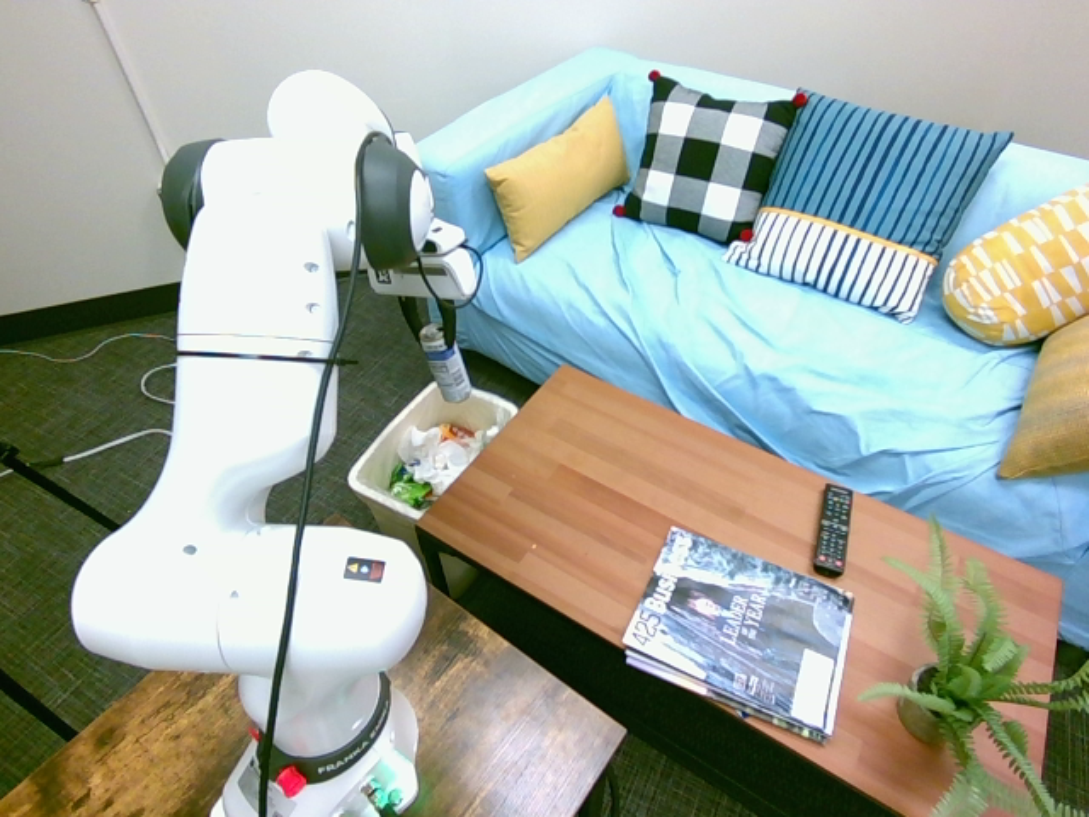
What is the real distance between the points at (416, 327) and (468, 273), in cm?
16.3
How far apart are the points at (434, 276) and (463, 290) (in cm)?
5.6
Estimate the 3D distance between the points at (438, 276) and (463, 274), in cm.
4.6
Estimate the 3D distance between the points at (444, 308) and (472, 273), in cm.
8.1
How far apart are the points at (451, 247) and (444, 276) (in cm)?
5.1
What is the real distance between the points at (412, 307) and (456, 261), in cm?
14.9
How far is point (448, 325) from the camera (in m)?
1.119
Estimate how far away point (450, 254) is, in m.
1.028
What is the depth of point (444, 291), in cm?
106.5
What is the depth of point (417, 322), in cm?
115.2
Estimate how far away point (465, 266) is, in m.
1.042
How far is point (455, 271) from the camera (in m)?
1.027
